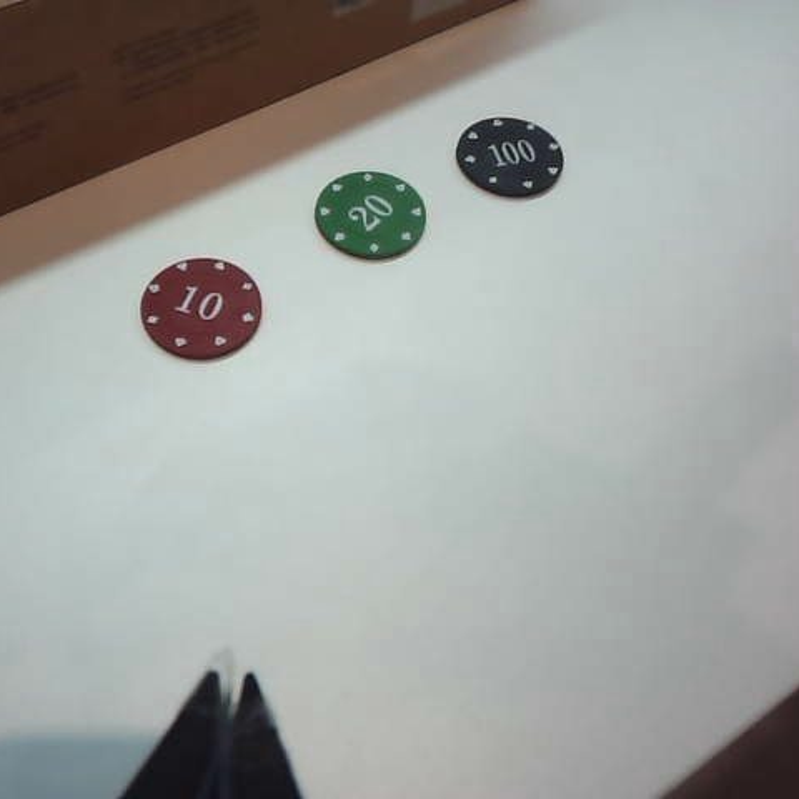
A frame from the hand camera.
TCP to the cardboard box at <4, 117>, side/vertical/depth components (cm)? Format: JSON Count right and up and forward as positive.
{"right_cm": -8.3, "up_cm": 4.3, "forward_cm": 17.9}
